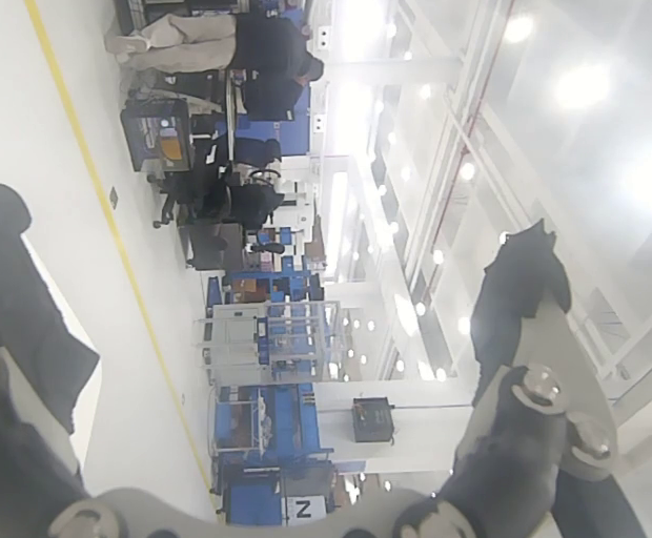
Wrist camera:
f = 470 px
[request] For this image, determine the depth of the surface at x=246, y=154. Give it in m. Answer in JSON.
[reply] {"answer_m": 3.94}
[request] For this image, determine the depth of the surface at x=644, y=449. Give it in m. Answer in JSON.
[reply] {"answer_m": 5.35}
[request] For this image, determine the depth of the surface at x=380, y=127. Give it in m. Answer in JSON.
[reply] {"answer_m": 6.11}
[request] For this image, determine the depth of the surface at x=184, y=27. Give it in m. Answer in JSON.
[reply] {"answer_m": 2.86}
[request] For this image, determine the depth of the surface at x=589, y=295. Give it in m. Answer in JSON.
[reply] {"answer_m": 5.47}
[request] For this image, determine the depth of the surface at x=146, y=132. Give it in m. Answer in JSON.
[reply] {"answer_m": 3.15}
